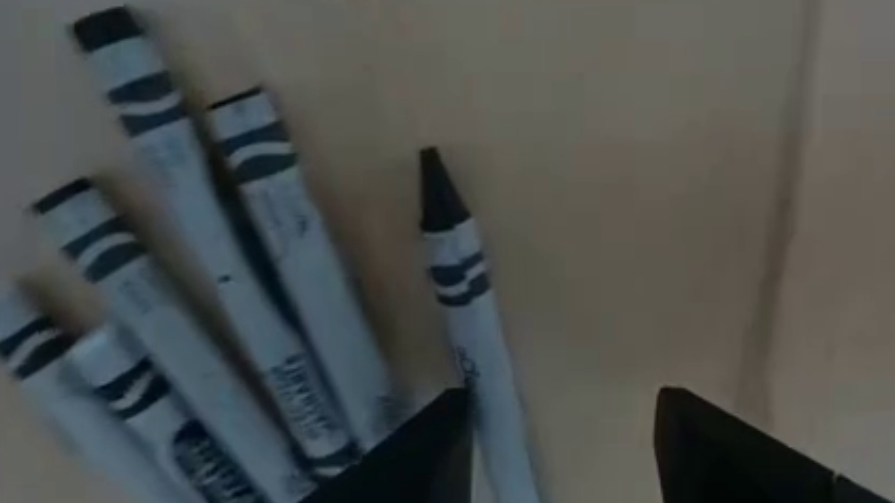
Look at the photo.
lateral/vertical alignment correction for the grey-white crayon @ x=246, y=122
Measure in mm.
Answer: 46mm to the left / 44mm up
